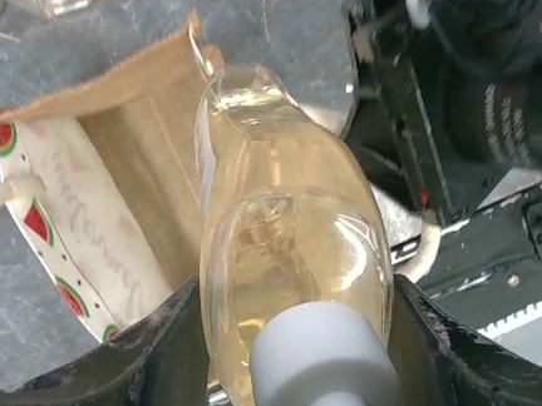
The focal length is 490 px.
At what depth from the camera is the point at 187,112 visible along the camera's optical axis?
42.7cm

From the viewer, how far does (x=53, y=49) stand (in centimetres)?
41.7

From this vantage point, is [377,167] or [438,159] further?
[377,167]

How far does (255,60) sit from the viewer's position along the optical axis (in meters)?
0.422

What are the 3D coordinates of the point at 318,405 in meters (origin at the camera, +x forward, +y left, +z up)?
(0.091, -0.009, -0.038)

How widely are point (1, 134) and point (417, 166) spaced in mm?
231

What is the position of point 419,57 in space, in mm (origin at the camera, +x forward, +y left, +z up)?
(160, -49, 48)

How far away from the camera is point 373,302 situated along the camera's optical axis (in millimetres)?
128

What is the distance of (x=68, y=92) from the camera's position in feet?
0.927

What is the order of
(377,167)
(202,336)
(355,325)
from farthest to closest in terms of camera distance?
(377,167), (202,336), (355,325)

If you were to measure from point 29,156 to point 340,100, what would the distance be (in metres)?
0.248

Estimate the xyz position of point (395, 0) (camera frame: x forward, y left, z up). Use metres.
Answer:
(0.166, -0.043, 0.069)

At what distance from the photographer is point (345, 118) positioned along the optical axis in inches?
17.01

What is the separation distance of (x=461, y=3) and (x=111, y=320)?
269mm

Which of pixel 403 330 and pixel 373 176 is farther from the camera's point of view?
pixel 373 176

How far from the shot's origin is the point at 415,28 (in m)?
0.158

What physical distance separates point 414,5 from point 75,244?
0.260 m

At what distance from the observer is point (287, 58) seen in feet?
1.386

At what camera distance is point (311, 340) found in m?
0.096

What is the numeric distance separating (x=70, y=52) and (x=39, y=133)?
12.1 centimetres

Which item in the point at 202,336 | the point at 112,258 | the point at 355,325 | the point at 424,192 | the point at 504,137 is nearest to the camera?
the point at 355,325

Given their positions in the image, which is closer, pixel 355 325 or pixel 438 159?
pixel 355 325

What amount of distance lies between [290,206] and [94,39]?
1.144 feet
